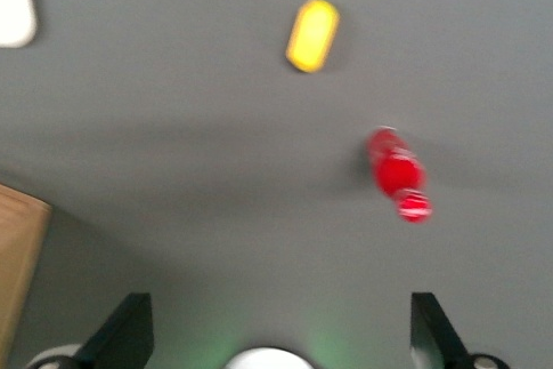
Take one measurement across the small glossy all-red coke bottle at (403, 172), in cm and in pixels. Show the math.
True size ≈ 5.3 cm
Endpoints: (381, 189), (419, 161)
Apparent size = √((419 − 381)² + (189 − 161)²) = 47 px
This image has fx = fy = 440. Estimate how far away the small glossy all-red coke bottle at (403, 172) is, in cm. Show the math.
Distance = focal length × true size ÷ apparent size = 440 × 5.3 ÷ 47 = 49.6 cm
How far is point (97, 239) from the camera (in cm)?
63.3
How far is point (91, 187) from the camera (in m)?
0.604
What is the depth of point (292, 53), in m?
0.509
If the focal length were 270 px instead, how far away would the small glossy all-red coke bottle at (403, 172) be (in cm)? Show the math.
Distance = focal length × true size ÷ apparent size = 270 × 5.3 ÷ 47 = 30.4 cm
